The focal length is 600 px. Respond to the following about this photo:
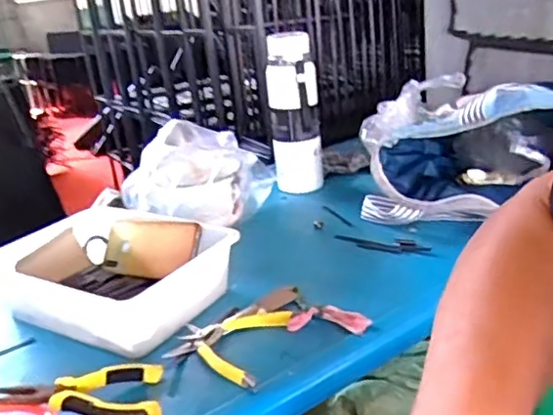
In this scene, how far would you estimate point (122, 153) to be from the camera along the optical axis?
2677 millimetres

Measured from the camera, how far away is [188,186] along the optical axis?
91.2cm

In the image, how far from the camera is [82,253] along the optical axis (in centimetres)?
86.7

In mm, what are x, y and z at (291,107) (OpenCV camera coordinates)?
(27, -178, 1061)

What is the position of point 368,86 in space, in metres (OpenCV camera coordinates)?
(0.294, -0.385, 1.885)

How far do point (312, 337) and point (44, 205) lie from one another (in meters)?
1.721

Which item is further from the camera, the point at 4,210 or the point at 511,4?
the point at 4,210

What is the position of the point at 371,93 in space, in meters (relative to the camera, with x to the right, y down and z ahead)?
(0.307, -0.368, 1.910)

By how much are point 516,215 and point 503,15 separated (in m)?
0.915

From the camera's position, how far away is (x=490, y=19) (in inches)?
44.62

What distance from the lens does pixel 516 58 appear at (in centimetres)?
113.1

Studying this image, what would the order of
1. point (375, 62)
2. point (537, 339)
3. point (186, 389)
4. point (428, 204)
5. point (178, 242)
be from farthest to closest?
point (375, 62), point (428, 204), point (178, 242), point (186, 389), point (537, 339)

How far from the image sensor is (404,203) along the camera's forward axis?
908 millimetres

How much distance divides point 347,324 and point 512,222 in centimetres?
37.1

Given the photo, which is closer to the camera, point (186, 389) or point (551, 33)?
point (186, 389)

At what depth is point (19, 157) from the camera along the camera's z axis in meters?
2.270

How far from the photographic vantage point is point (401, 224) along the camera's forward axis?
0.899 meters

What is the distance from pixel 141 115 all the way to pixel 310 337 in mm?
1659

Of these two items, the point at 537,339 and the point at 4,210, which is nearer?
the point at 537,339

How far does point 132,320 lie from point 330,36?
1.174 m

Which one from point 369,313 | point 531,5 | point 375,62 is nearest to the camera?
point 369,313

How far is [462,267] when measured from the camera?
32.2 centimetres

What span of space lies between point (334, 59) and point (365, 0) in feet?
0.592
